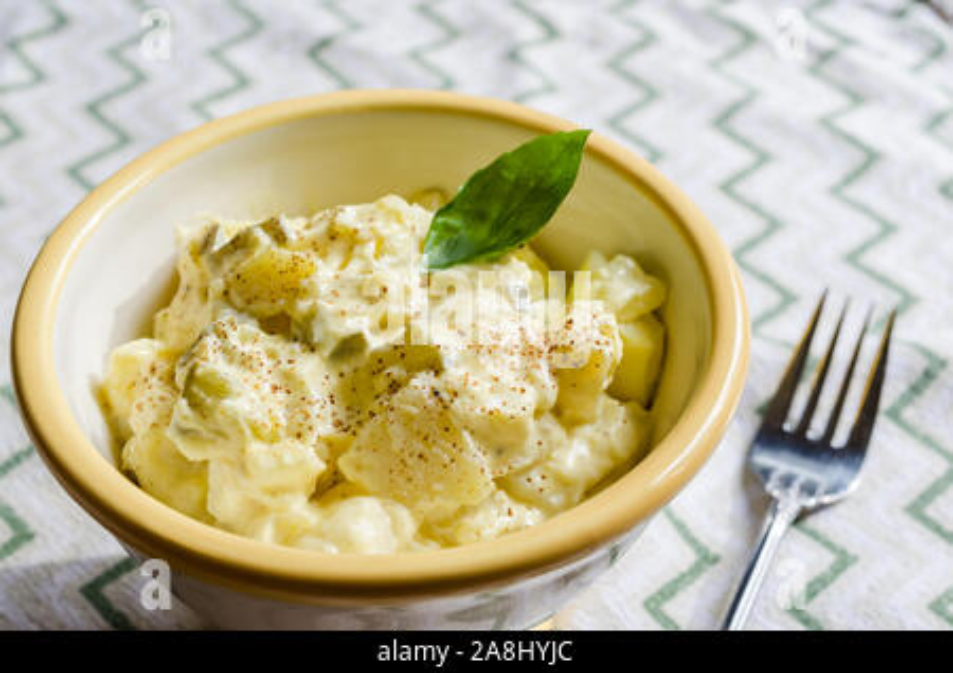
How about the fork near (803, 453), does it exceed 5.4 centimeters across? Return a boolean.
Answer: false
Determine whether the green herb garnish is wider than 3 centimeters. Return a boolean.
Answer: false
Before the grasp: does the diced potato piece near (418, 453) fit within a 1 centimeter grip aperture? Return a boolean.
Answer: false
